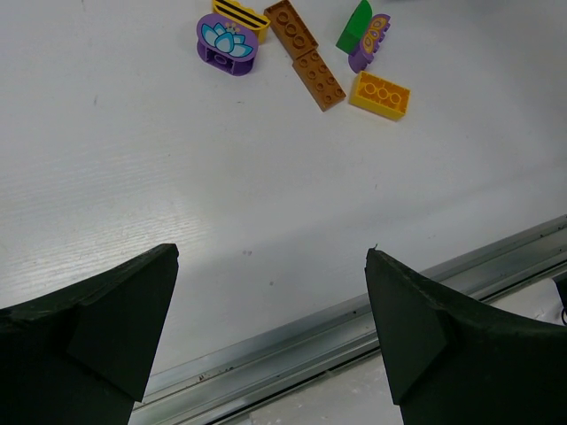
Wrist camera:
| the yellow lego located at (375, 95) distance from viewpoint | 39.0 centimetres |
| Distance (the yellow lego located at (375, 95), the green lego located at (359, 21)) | 8.1 centimetres |
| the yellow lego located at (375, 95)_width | 3.7 centimetres |
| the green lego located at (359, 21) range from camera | 37.9 centimetres |
